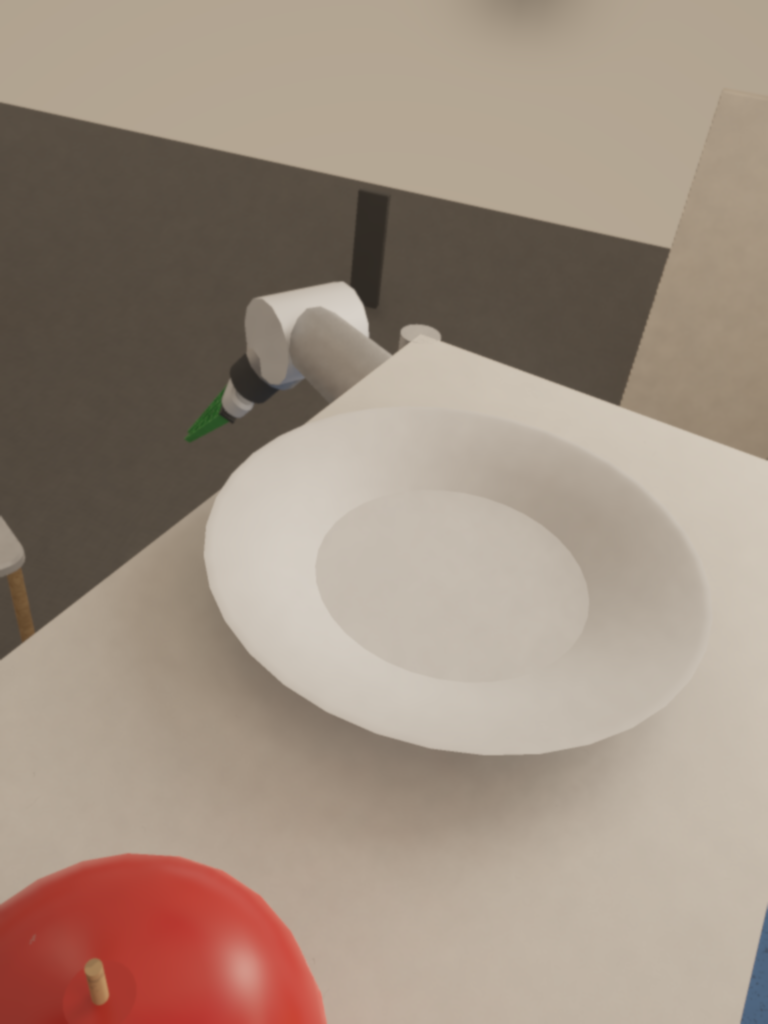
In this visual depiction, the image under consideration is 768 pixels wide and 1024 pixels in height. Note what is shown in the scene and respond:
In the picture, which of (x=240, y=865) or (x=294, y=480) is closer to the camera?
(x=240, y=865)

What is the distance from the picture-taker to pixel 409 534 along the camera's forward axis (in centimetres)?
33.2

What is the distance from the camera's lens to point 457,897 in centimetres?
22.8

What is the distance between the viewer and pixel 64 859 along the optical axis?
0.736 feet

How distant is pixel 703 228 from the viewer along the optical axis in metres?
2.470

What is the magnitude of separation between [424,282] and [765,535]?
3.727 meters

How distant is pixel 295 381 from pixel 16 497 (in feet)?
5.583

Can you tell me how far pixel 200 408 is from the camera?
297.0 centimetres

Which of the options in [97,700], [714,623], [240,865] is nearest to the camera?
[240,865]

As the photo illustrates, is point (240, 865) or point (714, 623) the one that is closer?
point (240, 865)

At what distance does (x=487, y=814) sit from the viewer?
247 millimetres

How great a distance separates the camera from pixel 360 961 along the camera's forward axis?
21.2cm

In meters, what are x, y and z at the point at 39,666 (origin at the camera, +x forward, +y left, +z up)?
(0.271, 0.106, -0.048)

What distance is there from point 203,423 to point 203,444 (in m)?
1.639

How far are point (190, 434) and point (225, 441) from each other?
5.381 feet

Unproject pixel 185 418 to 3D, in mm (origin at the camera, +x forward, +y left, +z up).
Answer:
(2915, 660, 311)

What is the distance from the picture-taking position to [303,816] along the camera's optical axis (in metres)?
0.241

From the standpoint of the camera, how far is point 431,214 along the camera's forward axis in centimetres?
460.2

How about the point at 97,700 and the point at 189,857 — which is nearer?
the point at 189,857

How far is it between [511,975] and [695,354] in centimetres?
270.8

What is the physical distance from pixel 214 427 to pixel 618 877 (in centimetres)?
101.1

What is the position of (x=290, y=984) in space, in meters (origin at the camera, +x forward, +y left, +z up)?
(0.152, 0.016, -0.082)

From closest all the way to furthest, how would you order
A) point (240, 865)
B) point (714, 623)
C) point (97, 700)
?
point (240, 865) → point (97, 700) → point (714, 623)
